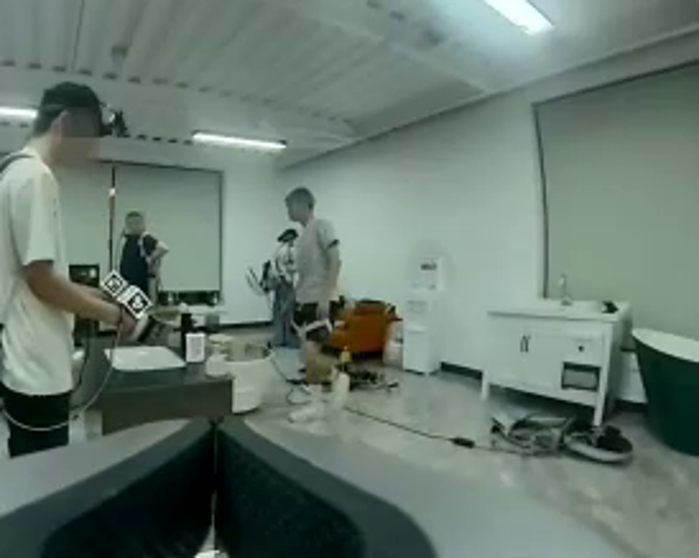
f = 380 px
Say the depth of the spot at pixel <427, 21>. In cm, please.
about 255cm
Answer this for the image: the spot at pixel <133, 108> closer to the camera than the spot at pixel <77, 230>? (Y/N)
Y
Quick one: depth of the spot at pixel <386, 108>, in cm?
about 425cm
